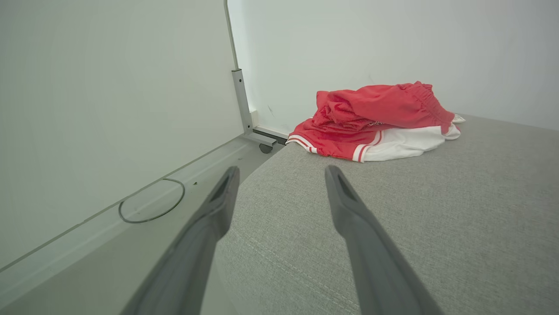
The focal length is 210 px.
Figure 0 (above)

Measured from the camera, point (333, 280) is 216 mm away.
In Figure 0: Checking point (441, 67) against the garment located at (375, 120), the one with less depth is the garment located at (375, 120).
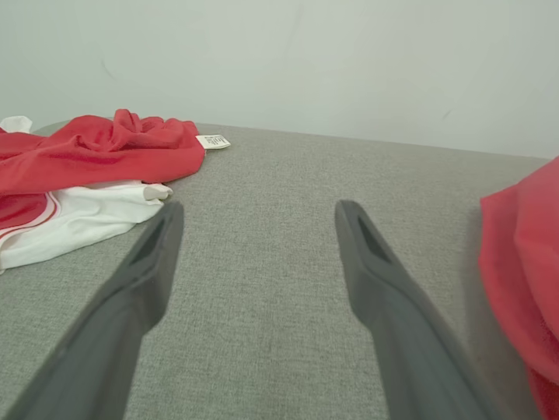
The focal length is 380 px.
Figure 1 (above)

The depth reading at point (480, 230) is 324 mm.
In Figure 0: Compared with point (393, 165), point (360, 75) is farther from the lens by 389 mm.
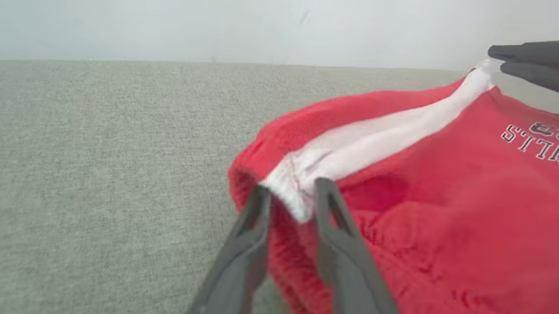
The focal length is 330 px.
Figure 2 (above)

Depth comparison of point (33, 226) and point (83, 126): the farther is point (83, 126).
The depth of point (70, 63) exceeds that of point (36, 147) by 89 mm.
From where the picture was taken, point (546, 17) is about 601 mm away.
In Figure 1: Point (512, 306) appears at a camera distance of 223 mm.
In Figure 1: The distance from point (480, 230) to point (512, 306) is 113 mm.
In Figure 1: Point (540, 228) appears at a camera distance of 242 mm.
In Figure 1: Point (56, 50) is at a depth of 604 mm.
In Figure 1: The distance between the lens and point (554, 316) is 192 mm.
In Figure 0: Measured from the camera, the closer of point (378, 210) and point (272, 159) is point (378, 210).
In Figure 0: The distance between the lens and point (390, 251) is 67 mm.
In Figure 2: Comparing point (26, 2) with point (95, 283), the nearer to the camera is point (95, 283).
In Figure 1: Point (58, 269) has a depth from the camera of 248 mm.
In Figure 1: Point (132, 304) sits 77 mm from the camera.
